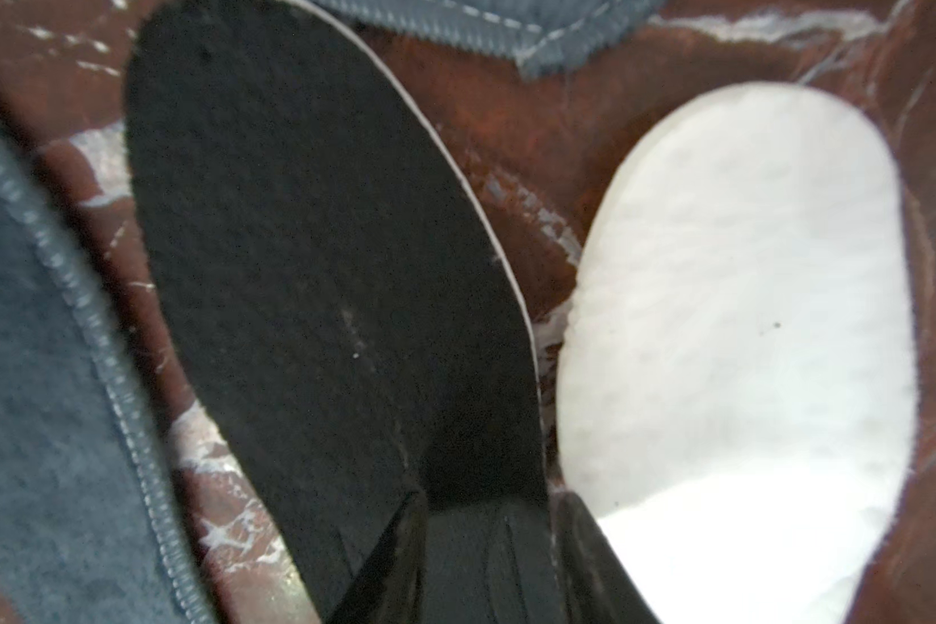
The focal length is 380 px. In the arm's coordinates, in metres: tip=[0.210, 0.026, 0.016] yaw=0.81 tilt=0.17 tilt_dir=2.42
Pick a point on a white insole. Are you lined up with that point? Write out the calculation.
White insole: pixel (739, 331)
Where the gripper would land: (490, 503)
Error right in the image ≈ 0.054 m
Error up in the image ≈ 0.045 m
Image right, in the arm's axes = (cos(yaw), sin(yaw)) = (cos(0.81), sin(0.81)) = (0.689, 0.724)
Image up, in the arm's axes = (-sin(yaw), cos(yaw)) = (-0.724, 0.689)
Move = error right × image right + error up × image up = 0.054 × (0.689, 0.724) + 0.045 × (-0.724, 0.689) = (0.005, 0.070) m
Target = tip + move = (0.210, 0.026) + (0.005, 0.070) = (0.215, 0.096) m
Length of the move = √(0.005² + 0.070²) = 0.070 m
Lined up (within 0.02 m)? 0.070 ≥ 0.02, so no
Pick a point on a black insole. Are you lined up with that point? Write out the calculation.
Black insole: pixel (310, 212)
Where the gripper would land: (490, 503)
Error right in the image ≈ -0.038 m
Error up in the image ≈ 0.067 m
Image right, in the arm's axes = (cos(yaw), sin(yaw)) = (cos(0.81), sin(0.81)) = (0.689, 0.724)
Image up, in the arm's axes = (-sin(yaw), cos(yaw)) = (-0.724, 0.689)
Move = error right × image right + error up × image up = -0.038 × (0.689, 0.724) + 0.067 × (-0.724, 0.689) = (-0.075, 0.019) m
Target = tip + move = (0.210, 0.026) + (-0.075, 0.019) = (0.135, 0.045) m
Length of the move = √((-0.075)² + 0.019²) = 0.077 m
Lined up (within 0.02 m)? 0.077 ≥ 0.02, so no
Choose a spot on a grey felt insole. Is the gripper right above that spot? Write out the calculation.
Grey felt insole: pixel (33, 361)
Where the gripper would land: (490, 503)
Error right in the image ≈ -0.105 m
Error up in the image ≈ 0.036 m
Image right, in the arm's axes = (cos(yaw), sin(yaw)) = (cos(0.81), sin(0.81)) = (0.689, 0.724)
Image up, in the arm's axes = (-sin(yaw), cos(yaw)) = (-0.724, 0.689)
Move = error right × image right + error up × image up = -0.105 × (0.689, 0.724) + 0.036 × (-0.724, 0.689) = (-0.098, -0.051) m
Target = tip + move = (0.210, 0.026) + (-0.098, -0.051) = (0.112, -0.025) m
Length of the move = √((-0.098)² + (-0.051)²) = 0.110 m
Lined up (within 0.02 m)? 0.110 ≥ 0.02, so no
